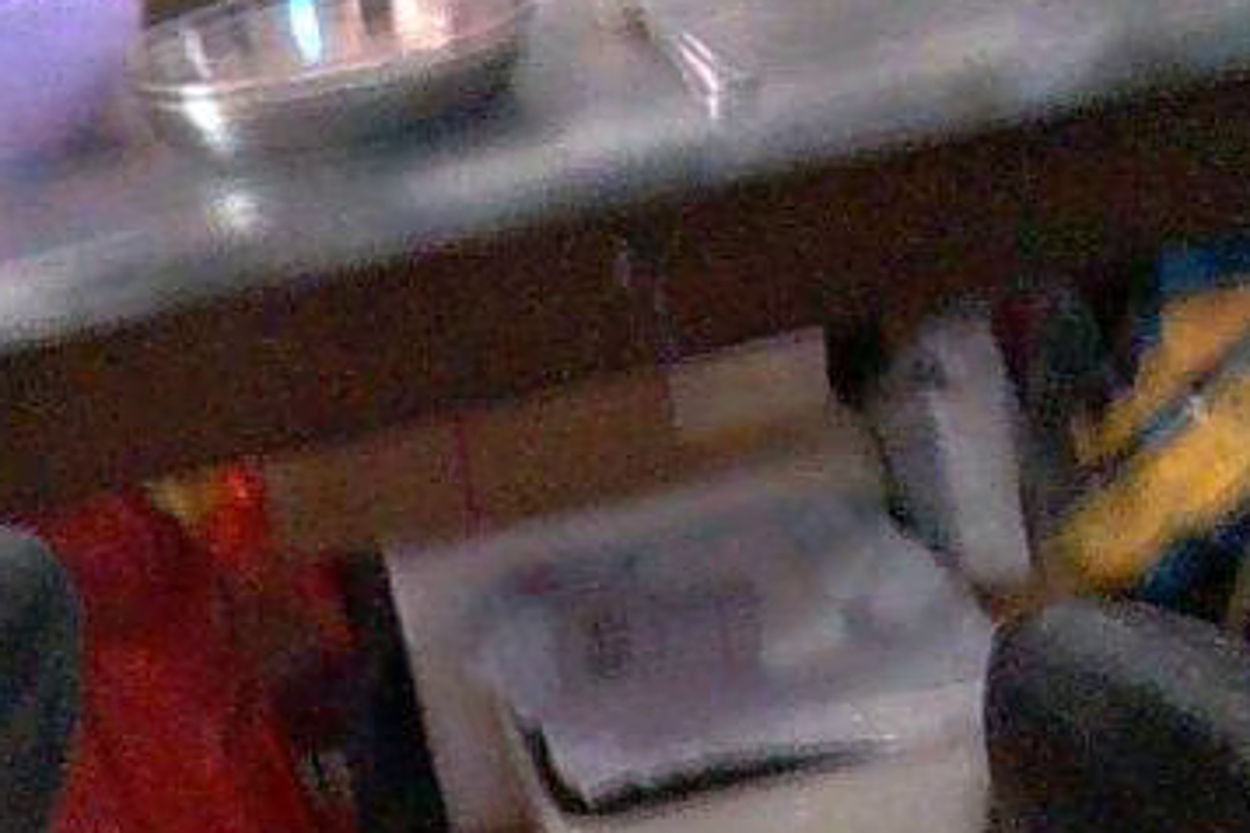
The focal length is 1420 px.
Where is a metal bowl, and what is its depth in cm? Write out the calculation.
Position in the image: (341, 82)
Edges: (139, 90), (523, 29)
Size in pixels = sqrt((523 - 139)^2 + (90 - 29)^2) = 389 px
Actual size: about 13.2 cm
Depth = focal length * actual size / size in pixels = 1420 * 13.2 / 389 = 48.2 cm
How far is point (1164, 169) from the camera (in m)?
0.486
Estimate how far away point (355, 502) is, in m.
1.022
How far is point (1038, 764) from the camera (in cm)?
9.6
